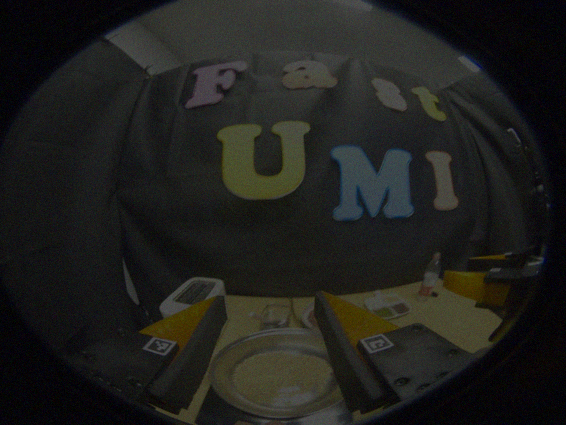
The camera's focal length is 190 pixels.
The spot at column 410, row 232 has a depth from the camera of 0.711 m.
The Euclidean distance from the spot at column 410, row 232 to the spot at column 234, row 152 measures 0.852 m.
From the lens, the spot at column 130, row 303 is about 0.653 m away.
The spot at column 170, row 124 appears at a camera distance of 0.703 m.
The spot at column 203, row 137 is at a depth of 0.708 m.
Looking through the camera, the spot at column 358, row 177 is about 0.711 m away.
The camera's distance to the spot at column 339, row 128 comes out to 0.720 m.
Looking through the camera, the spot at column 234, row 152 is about 0.696 m away.
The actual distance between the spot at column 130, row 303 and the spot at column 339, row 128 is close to 1.457 m.
